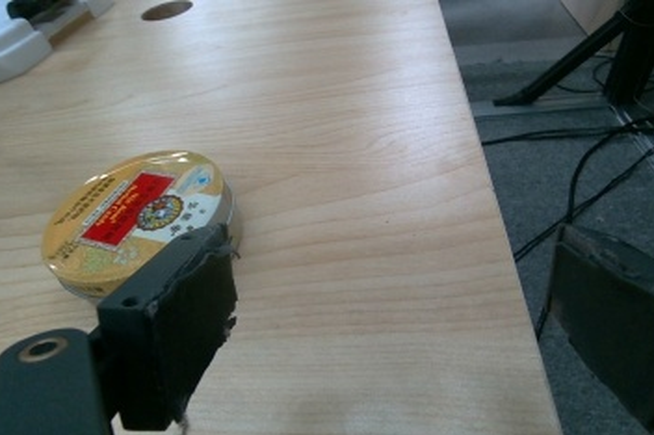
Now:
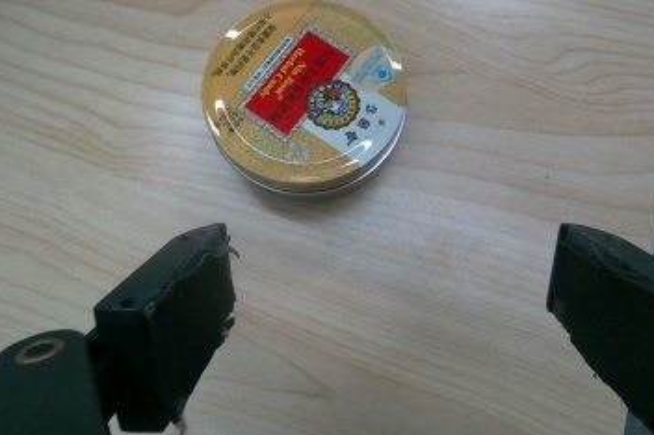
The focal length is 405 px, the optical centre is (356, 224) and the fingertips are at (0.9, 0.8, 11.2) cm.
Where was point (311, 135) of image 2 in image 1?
[139, 238]
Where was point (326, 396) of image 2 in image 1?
out of view
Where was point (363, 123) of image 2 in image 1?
[186, 216]
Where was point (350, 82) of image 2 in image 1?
[175, 194]
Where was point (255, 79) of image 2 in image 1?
[93, 215]
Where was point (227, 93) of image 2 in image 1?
[66, 232]
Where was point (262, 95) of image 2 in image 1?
[98, 224]
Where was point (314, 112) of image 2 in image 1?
[143, 222]
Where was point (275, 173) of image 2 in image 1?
[102, 276]
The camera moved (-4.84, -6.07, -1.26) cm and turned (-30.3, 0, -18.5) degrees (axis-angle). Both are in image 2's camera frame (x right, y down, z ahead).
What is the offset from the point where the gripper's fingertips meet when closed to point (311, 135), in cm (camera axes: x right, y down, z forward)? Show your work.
In image 1: (139, 238)
Lens distortion: small
With the camera's turn undone = (139, 238) rotated by (30.3, 0, 18.5) degrees = (145, -81)
Parallax in y = -81 - 135 = -216 px
Pixels from centre = -81 - 224 = -305 px
Depth = (focal length * move down - pixels from centre * move ahead) / parallax = (405 * (-6.07) - (-305) * (-1.26)) / (-216) = (-2458.35 - 384.3) / (-216) = -2842.65 / (-216) = 13.2 cm
Right of the camera = (x - centre x) * depth / focal length = (311 - 356) * 13.2 / 405 = -1.5 cm
Down from the camera = (y - centre y) * depth / focal length = (135 - 224) * 13.2 / 405 = -2.9 cm
From the fingertips = (right, down, depth) - fingertips = (-1.5, -2.9, 13.2) - (0.9, 0.8, 11.2) = (-2.4, -3.7, 2.0) cm
Between the fingers? no
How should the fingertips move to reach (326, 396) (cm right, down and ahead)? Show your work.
In image 1: out of view, so can't triangulate
Estimated depth: about 13.7 cm
Right of the camera = (x - centre x) * depth / focal length = (326 - 356) * 13.7 / 405 = -1.0 cm
Down from the camera = (y - centre y) * depth / focal length = (396 - 224) * 13.7 / 405 = 5.8 cm
From the fingertips = (right, down, depth) - fingertips = (-1.0, 5.8, 13.7) - (0.9, 0.8, 11.2) = (-1.9, 5.0, 2.5) cm
Between the fingers? no
